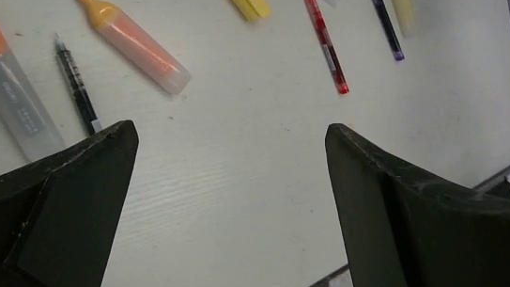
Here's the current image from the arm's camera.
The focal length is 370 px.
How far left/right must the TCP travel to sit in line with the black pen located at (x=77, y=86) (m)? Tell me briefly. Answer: 0.110 m left, more or less.
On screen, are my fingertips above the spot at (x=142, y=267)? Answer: Yes.
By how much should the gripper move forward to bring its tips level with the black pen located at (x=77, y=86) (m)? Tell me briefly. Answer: 0.081 m in the pointing direction.
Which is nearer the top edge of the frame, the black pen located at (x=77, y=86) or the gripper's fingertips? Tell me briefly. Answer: The black pen located at (x=77, y=86) is nearer the top of the frame than the gripper's fingertips.
